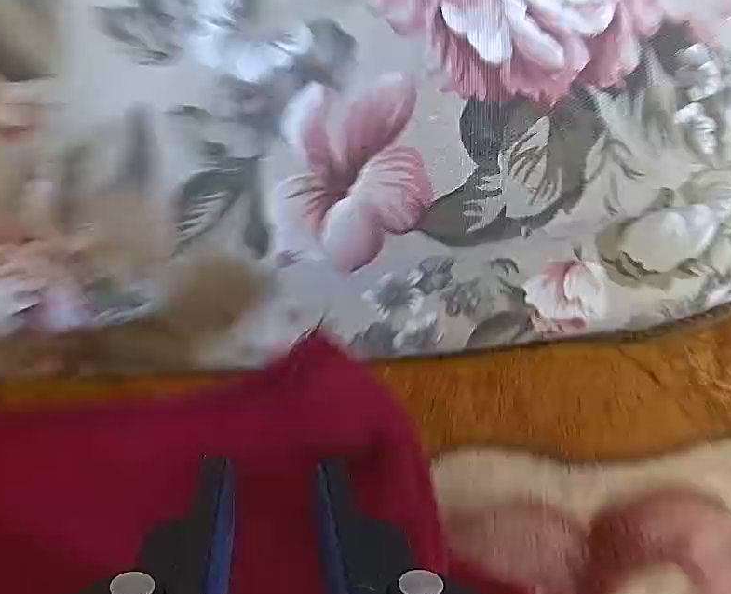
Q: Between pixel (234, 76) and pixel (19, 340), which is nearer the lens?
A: Pixel (234, 76).
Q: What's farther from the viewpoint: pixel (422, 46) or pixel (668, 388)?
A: Pixel (668, 388).
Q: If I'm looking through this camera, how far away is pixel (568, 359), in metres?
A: 0.23 m.
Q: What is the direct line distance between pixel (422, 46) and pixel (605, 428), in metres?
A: 0.15 m.
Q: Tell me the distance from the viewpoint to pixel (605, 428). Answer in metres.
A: 0.21 m.
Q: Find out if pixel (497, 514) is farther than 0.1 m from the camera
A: Yep.
